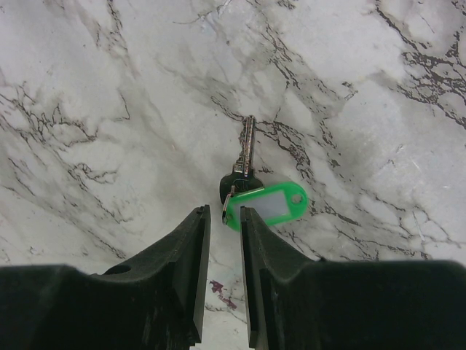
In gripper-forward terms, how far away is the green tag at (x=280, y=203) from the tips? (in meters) Approximately 0.005 meters.
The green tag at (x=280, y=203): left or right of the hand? Confirmed: right.
